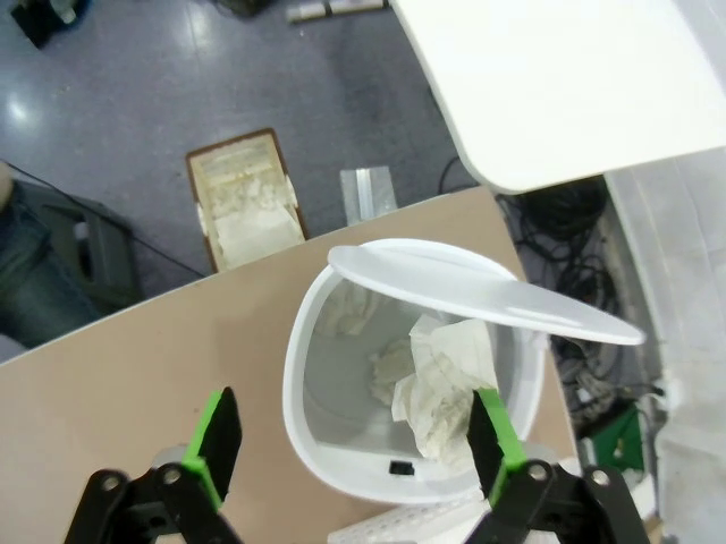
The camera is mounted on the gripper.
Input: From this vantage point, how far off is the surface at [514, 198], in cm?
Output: 133.1
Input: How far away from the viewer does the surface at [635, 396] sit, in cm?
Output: 125.8
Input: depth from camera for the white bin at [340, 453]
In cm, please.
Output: 19.4
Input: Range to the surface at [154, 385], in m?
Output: 0.301
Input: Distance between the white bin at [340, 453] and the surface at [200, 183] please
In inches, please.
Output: 39.1
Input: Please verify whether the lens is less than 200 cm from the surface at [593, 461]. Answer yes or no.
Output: yes
